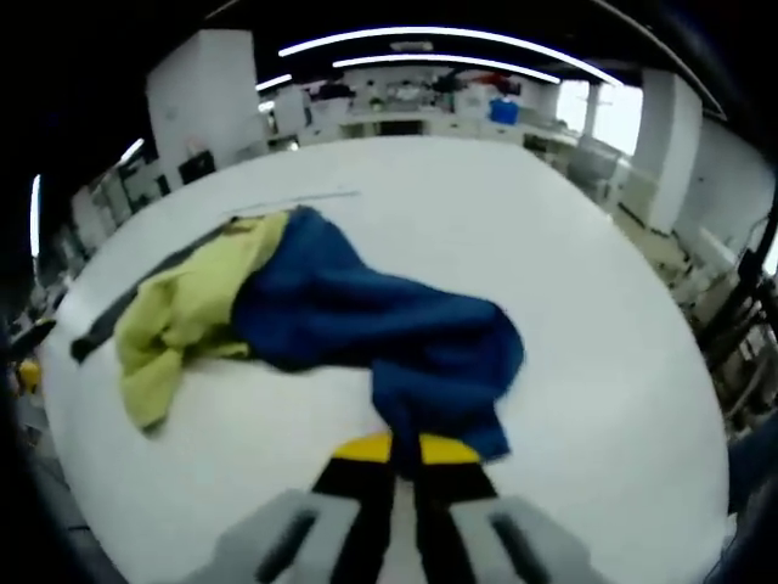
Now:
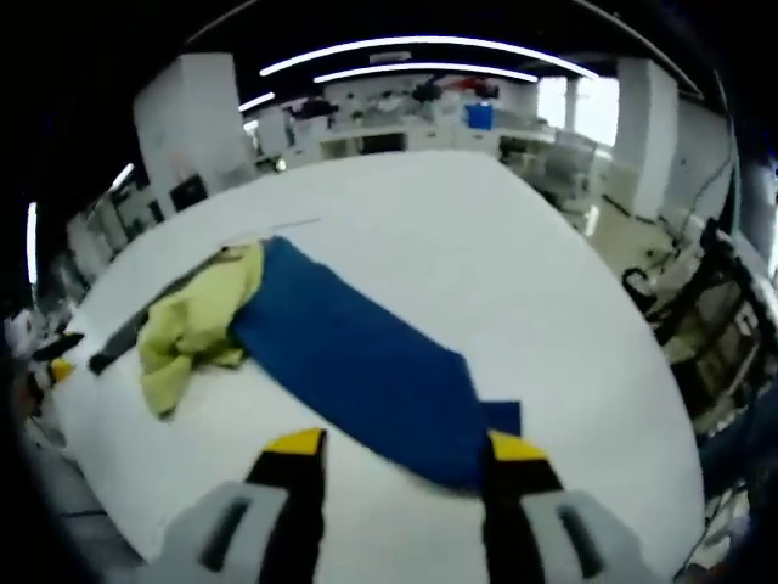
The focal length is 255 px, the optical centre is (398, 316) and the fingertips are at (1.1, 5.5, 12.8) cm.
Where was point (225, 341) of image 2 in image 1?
[227, 328]
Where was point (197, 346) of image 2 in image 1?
[189, 336]
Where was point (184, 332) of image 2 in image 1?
[172, 321]
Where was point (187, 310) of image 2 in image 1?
[176, 293]
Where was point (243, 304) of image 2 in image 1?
[250, 283]
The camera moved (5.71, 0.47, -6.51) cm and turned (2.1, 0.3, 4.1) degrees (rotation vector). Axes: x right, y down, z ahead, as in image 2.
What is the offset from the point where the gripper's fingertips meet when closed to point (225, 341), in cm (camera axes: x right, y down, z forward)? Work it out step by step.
In image 1: (227, 328)
Lens distortion: too large to triangulate
Estimated depth ≈ 22.3 cm
Right of the camera ≈ -18.2 cm
Down from the camera ≈ 2.6 cm
From the fingertips = (right, down, depth) - fingertips = (-18.2, 2.6, 22.3) - (1.1, 5.5, 12.8) = (-19.3, -2.9, 9.5) cm
Between the fingers? no
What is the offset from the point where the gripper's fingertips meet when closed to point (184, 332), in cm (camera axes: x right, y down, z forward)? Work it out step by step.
In image 1: (172, 321)
Lens distortion: noticeable, but triangulation still works here
Without the rotation = (172, 321) rotated by (-2.1, -0.3, -4.1) degrees = (170, 347)
Shift in y = 347 - 332 = 15 px
Pixels from centre = 347 - 316 = 31 px
Depth = (focal length * move down - pixels from centre * move ahead) / shift = (255 * 0.47 - 31 * (-6.51)) / 15 = (119.85 - (-201.81)) / 15 = 321.66 / 15 = 21.4 cm
Right of the camera ≈ -24.4 cm
Down from the camera ≈ 1.9 cm
From the fingertips = (right, down, depth) - fingertips = (-24.4, 1.9, 21.4) - (1.1, 5.5, 12.8) = (-25.5, -3.6, 8.6) cm
Between the fingers? no
